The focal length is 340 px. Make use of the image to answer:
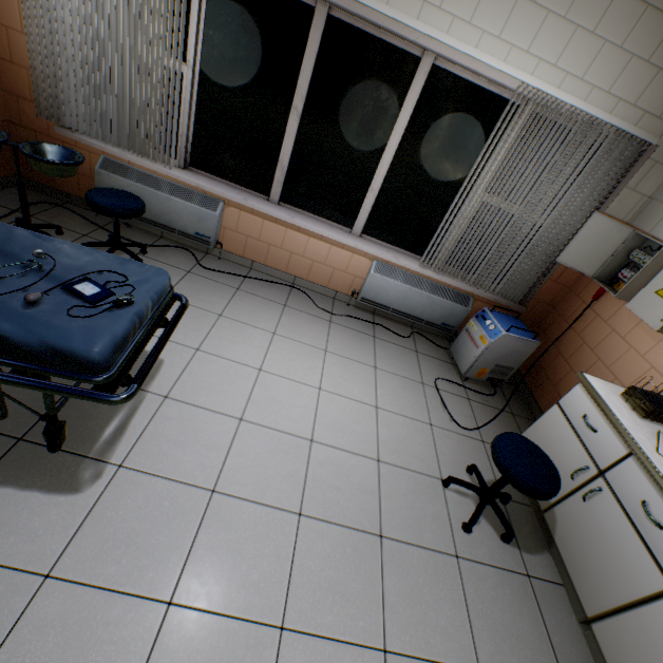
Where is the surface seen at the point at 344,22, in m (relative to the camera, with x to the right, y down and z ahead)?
(0.11, -2.49, 2.71)

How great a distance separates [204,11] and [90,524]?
368 cm

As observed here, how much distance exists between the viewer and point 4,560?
138 centimetres

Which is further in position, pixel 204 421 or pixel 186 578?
pixel 204 421

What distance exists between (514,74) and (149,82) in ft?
9.58

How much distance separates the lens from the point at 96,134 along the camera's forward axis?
3071mm

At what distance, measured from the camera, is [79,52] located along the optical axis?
279 cm

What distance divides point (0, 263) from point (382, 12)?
9.46 feet

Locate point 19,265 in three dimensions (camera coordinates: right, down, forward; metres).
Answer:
(-1.41, -0.30, 1.52)

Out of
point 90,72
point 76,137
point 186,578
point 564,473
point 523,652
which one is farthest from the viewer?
point 76,137

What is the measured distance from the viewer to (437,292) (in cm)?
370

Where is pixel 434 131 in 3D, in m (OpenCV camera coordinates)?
(0.94, -1.83, 3.08)

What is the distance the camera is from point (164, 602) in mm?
1446

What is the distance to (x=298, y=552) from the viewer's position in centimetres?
177

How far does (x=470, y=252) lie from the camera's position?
11.0 feet

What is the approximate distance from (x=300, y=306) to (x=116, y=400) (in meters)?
2.33

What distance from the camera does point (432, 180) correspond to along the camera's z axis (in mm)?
3317

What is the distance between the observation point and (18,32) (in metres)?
2.78

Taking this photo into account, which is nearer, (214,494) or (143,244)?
(214,494)

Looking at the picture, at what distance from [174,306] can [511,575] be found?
309 centimetres

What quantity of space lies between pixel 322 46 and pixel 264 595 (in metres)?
3.82

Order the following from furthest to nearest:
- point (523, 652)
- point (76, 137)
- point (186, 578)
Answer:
1. point (76, 137)
2. point (523, 652)
3. point (186, 578)
